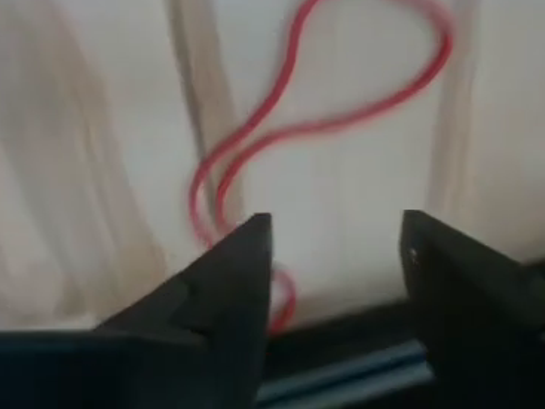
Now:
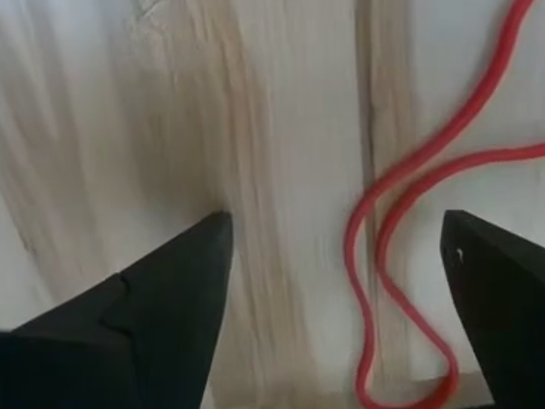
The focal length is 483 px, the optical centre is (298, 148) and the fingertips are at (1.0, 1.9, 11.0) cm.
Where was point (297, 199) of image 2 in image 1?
[146, 174]
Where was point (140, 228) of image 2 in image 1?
[17, 198]
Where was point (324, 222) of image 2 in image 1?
[171, 189]
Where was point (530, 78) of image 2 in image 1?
[318, 71]
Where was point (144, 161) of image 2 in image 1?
[10, 145]
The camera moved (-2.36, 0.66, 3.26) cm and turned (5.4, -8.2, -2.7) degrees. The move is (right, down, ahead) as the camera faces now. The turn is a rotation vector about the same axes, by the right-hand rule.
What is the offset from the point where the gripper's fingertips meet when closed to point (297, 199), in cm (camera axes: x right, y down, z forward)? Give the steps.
In image 1: (146, 174)
Lens distortion: small
Without the rotation = (146, 174) rotated by (-5.4, 8.2, 2.7) degrees = (216, 213)
Parallax in x = 216 − 297 = -81 px
Pixels from centre = 216 − 298 = -82 px
Depth = (focal length × move right − pixels from centre × move ahead) ÷ parallax = (483 × (-2.36) − (-82) × 3.26) ÷ (-81) = (-1139.88 − (-267.32)) ÷ (-81) = -872.56 ÷ (-81) = 10.8 cm
Right of the camera = (x − centre x) × depth ÷ focal length = (297 − 298) × 10.8 ÷ 483 = 0.0 cm
Down from the camera = (y − centre y) × depth ÷ focal length = (199 − 148) × 10.8 ÷ 483 = 1.1 cm
From the fingertips = (right, down, depth) − fingertips = (0.0, 1.1, 10.8) − (1.0, 1.9, 11.0) = (-1.0, -0.8, -0.2) cm
Between the fingers? yes
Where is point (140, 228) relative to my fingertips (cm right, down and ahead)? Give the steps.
In image 1: (17, 198)
Lens distortion: small
Without the rotation = (17, 198) rotated by (-5.4, 8.2, 2.7) degrees = (97, 229)
Parallax in x = 97 − 140 = -43 px
Pixels from centre = 97 − 298 = -201 px
Depth = (focal length × move right − pixels from centre × move ahead) ÷ parallax = (483 × (-2.36) − (-201) × 3.26) ÷ (-43) = (-1139.88 − (-655.26)) ÷ (-43) = -484.62 ÷ (-43) = 11.3 cm
Right of the camera = (x − centre x) × depth ÷ focal length = (140 − 298) × 11.3 ÷ 483 = -3.7 cm
Down from the camera = (y − centre y) × depth ÷ focal length = (228 − 148) × 11.3 ÷ 483 = 1.9 cm
From the fingertips = (right, down, depth) − fingertips = (-3.7, 1.9, 11.3) − (1.0, 1.9, 11.0) = (-4.7, 0.0, 0.3) cm
Between the fingers? maybe
